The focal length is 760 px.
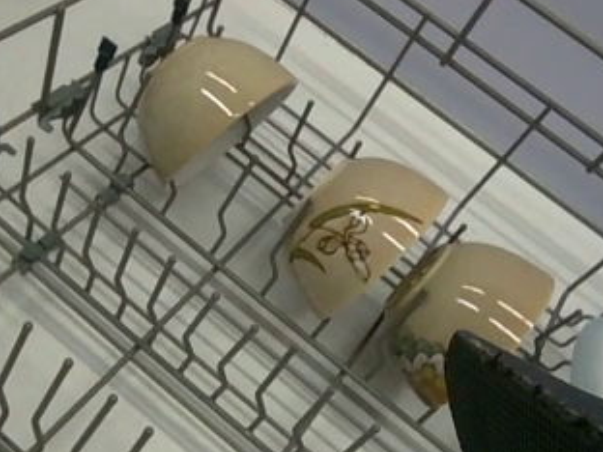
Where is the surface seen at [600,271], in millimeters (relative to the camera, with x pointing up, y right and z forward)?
(-40, 260, 692)

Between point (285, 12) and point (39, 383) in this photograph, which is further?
point (285, 12)

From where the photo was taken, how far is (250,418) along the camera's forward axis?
474mm

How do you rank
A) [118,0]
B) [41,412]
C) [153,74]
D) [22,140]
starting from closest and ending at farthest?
[41,412], [153,74], [22,140], [118,0]

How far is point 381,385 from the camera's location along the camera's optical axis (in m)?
0.514

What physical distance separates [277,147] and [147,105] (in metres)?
0.169

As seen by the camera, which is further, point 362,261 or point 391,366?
point 391,366

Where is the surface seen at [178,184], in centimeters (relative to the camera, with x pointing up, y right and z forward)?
(2.8, -8.4, 51.5)

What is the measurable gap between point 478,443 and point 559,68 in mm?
640

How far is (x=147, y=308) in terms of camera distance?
487mm

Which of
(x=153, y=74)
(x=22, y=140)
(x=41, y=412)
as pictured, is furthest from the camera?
(x=22, y=140)

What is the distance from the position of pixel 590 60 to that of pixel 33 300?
52.0 cm

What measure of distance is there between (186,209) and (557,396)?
0.453 metres

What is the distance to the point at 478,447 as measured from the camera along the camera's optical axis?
0.136 meters

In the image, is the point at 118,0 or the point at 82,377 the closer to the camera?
the point at 82,377

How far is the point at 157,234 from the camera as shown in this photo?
20.59 inches

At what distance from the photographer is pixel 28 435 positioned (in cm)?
41.8

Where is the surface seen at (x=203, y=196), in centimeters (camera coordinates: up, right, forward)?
(2.2, -7.3, 56.3)

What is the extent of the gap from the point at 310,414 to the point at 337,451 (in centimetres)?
2.9

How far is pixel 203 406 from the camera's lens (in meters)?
0.471

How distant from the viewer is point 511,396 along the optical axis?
0.122m

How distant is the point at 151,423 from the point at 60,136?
9.05 inches

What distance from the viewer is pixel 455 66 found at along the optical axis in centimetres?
58.5
